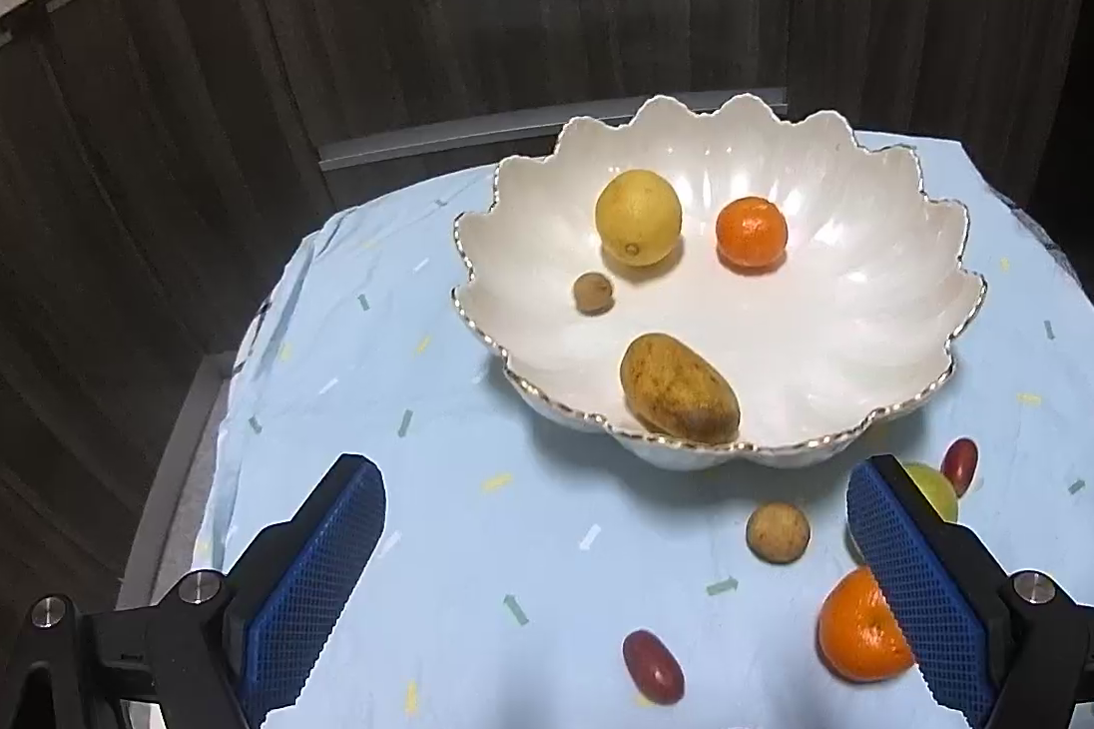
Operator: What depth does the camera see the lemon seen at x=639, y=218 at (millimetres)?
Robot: 350 mm
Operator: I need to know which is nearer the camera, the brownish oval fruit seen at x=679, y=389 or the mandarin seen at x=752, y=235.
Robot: the brownish oval fruit
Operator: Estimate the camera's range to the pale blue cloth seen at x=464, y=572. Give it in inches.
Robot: 9.8 in
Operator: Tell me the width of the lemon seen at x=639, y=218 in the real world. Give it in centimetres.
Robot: 5.2 cm
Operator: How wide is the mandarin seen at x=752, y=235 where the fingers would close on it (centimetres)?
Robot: 4.4 cm
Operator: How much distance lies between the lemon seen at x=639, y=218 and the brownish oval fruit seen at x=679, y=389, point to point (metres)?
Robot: 0.126 m
